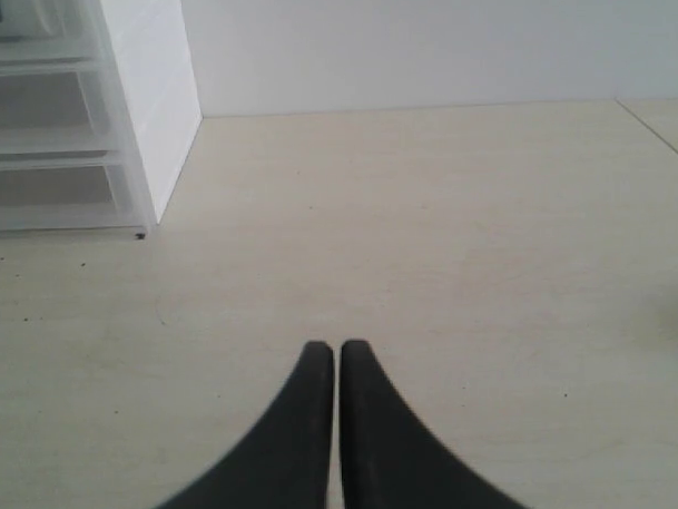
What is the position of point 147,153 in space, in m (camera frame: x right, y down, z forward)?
(-0.159, -0.084, 0.456)

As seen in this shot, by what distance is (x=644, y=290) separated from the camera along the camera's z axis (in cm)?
39.5

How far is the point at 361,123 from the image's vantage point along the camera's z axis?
64.2 cm

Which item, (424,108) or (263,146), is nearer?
(263,146)

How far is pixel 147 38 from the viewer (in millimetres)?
467

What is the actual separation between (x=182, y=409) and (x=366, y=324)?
12.8 centimetres

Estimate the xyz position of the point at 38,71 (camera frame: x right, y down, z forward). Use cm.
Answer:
(-21.1, -12.9, 38.6)

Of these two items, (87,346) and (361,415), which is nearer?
(361,415)

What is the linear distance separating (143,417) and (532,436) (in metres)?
0.220

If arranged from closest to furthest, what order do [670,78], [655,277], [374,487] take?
[374,487]
[655,277]
[670,78]

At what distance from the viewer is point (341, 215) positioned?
0.486 m

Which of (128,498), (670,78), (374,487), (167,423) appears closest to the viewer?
(374,487)

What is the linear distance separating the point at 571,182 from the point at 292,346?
0.321 m

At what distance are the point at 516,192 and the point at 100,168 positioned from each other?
36.0 cm

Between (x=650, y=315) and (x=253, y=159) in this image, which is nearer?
(x=650, y=315)

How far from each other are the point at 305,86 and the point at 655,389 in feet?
1.569

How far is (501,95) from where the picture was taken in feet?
2.153

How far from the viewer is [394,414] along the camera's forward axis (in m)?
0.087

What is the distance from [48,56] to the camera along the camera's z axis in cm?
38.4

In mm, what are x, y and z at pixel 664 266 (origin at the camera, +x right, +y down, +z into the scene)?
(244, 9, 414)

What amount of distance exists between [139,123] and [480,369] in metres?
0.318

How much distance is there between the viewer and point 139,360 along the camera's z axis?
360 millimetres

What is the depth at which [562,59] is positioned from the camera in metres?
0.631
